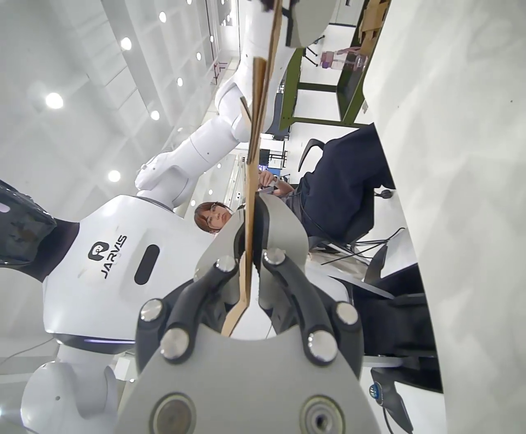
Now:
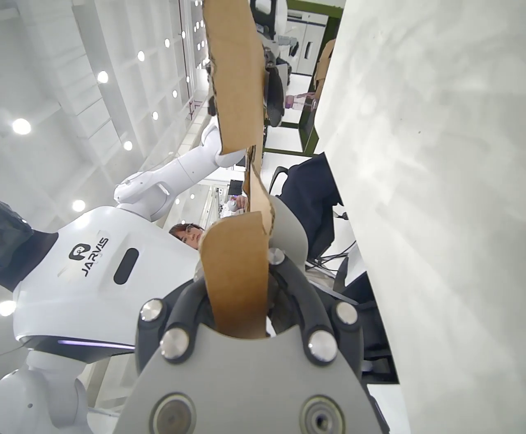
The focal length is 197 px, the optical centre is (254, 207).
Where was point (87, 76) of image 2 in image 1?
[111, 44]
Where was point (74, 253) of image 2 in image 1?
[93, 252]
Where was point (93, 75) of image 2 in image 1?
[117, 43]
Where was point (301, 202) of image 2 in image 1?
[337, 184]
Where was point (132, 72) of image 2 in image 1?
[155, 35]
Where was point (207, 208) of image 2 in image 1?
[234, 178]
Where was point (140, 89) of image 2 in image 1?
[164, 54]
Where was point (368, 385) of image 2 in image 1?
[395, 383]
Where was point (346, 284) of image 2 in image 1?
[382, 275]
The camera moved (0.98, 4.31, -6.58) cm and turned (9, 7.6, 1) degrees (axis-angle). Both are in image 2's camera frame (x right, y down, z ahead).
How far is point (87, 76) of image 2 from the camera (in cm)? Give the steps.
Same point in image 1: (111, 44)
Lens distortion: too large to triangulate
Estimated depth: about 370.9 cm
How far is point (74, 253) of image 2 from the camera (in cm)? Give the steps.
Same point in image 1: (93, 252)
Lens distortion: too large to triangulate
Estimated depth: about 32.4 cm
